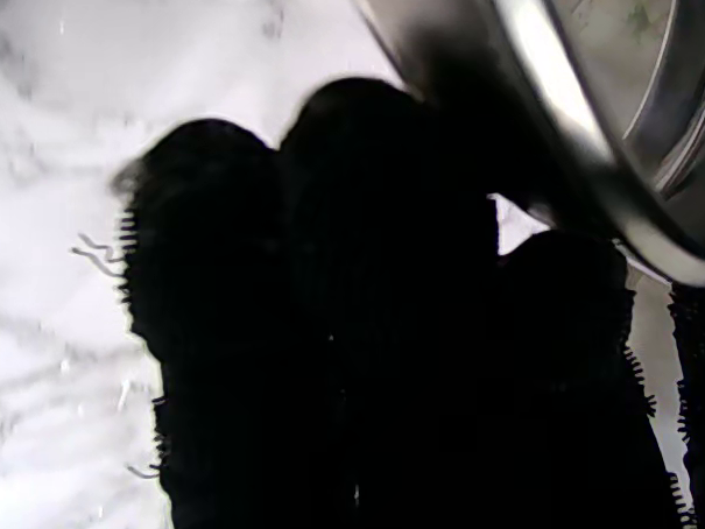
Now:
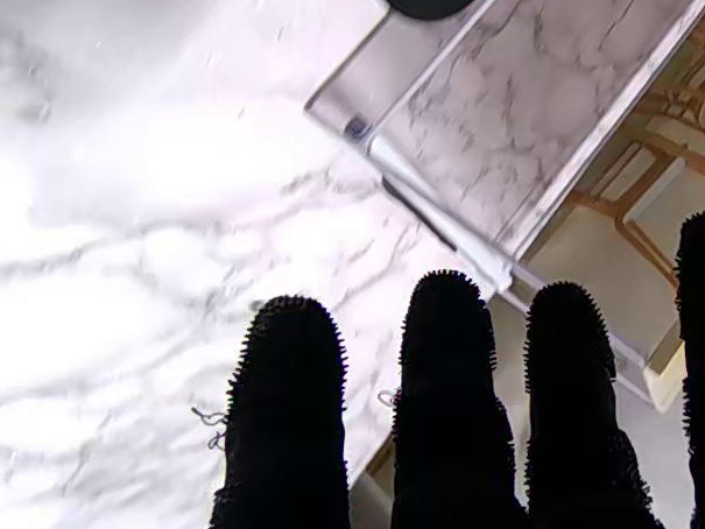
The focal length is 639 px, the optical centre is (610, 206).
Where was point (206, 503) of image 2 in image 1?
hidden
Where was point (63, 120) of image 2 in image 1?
[290, 39]
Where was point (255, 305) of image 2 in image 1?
hidden
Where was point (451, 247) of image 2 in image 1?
hidden
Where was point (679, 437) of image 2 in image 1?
out of view
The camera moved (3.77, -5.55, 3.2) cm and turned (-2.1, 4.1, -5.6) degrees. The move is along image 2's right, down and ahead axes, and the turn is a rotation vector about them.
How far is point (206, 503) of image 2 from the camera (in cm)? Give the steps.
Same point in image 1: hidden, so can't triangulate
Depth ≈ 36.3 cm
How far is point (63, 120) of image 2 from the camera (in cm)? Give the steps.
Same point in image 1: (290, 39)
Lens distortion: small
Without the rotation = (290, 39) rotated by (2.1, -4.1, 5.6) degrees = (247, -28)
Shift in x = 247 - 63 = 184 px
Pixels from centre = 247 - 610 = -363 px
Depth = (focal length × move right - pixels from centre × move ahead) / shift = (639 × 3.77 - (-363) × 3.2) / 184 = (2409.03 - (-1161.6)) / 184 = 3570.63 / 184 = 19.4 cm
